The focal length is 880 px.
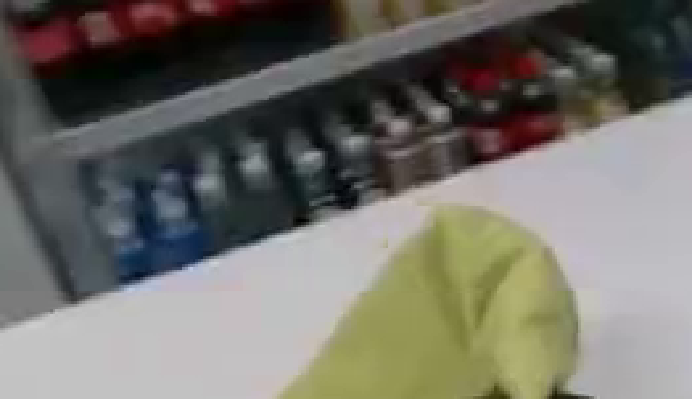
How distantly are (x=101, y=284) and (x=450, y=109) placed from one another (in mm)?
585

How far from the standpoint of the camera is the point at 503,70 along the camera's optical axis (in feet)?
4.64

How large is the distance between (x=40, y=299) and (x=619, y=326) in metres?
1.73

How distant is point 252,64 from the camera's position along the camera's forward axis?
4.239 ft

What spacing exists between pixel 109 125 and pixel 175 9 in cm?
18.6

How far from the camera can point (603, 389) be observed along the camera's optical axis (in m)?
0.38

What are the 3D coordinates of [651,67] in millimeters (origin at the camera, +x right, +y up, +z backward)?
(495, 214, -1361)

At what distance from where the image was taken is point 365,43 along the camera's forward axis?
4.236 feet

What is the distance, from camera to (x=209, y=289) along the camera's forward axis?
1.890 feet

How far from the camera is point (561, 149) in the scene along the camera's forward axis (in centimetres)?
61.6

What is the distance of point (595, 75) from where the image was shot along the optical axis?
1402 millimetres

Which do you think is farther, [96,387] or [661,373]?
[96,387]

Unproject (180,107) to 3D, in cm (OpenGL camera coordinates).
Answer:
(-22.7, 13.0, -127.4)

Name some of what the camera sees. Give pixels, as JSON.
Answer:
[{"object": "cloth", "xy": [423, 334]}]

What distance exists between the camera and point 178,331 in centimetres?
53.9

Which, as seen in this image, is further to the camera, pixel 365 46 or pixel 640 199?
pixel 365 46

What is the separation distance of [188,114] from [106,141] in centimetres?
11.8

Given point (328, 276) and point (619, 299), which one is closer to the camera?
point (619, 299)
